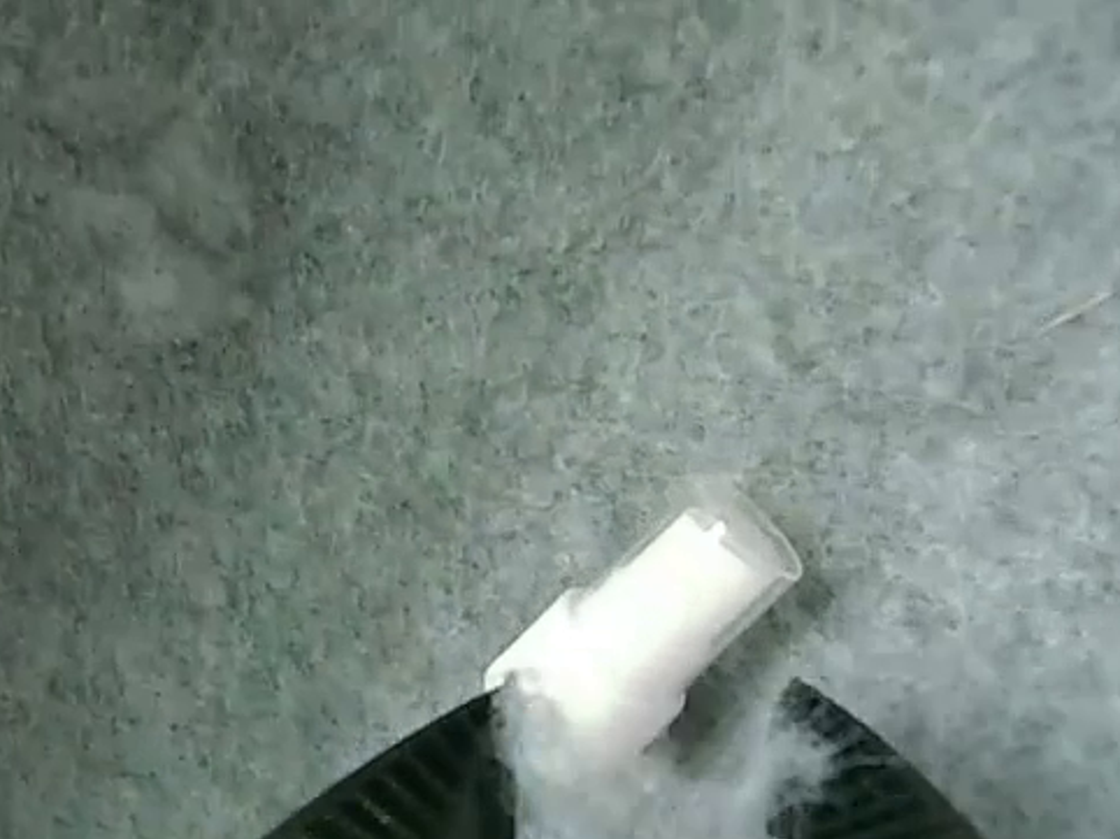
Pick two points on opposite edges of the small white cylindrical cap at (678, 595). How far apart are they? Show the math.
Actual size ~ 3.8 cm
Opposite edges: (561, 713), (761, 512)
Size in the image = sqrt((761 - 561)**2 + (713 - 512)**2) = 284 px
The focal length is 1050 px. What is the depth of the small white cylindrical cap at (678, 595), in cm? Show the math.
Depth = focal length * actual size / size in the image = 1050 * 3.8 / 284 = 14.0 cm
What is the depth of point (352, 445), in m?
0.17
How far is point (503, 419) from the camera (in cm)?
15.5
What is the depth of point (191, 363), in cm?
18.0
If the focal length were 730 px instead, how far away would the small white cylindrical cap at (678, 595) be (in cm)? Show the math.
Depth = focal length * actual size / size in the image = 730 * 3.8 / 284 = 9.8 cm
